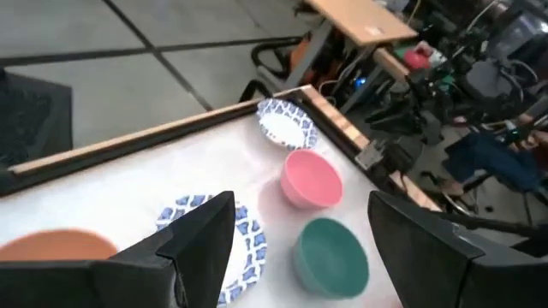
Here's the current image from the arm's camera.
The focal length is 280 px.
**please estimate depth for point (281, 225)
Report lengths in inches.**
Its depth is about 22.8 in.

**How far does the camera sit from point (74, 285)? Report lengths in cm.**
The camera is 3.6 cm from point (74, 285).

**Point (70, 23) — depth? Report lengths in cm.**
It's 194.0 cm away.

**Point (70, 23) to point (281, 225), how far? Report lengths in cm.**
Close to 227.8 cm.

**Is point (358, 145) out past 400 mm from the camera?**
Yes

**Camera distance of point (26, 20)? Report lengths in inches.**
Looks like 69.7 in.

